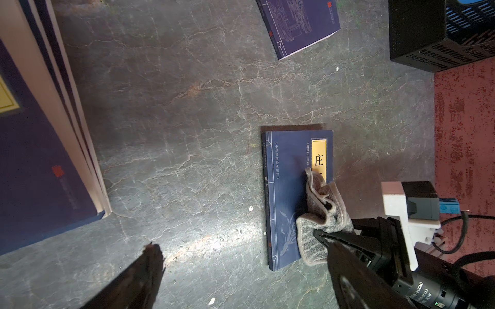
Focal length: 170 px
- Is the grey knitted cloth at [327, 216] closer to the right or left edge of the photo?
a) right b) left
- a)
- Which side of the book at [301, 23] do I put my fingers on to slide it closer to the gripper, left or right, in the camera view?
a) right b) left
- a)
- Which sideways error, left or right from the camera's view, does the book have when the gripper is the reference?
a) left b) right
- b)
